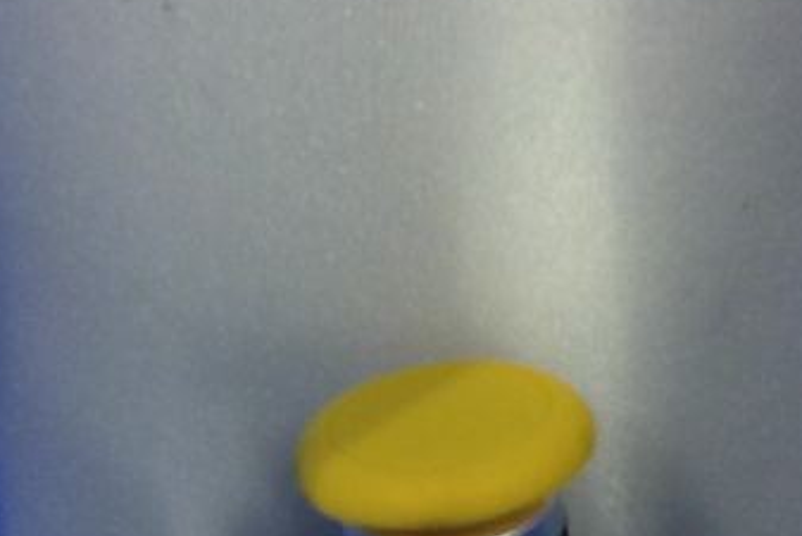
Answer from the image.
What would a ruler say the yellow button seen at (448, 441) is, lengthwise, in meters? Roughly is fine.
Answer: 0.04 m
Estimate the distance between the camera and the yellow button seen at (448, 441). In meters, please. Roughly is fine.
Answer: 0.15 m
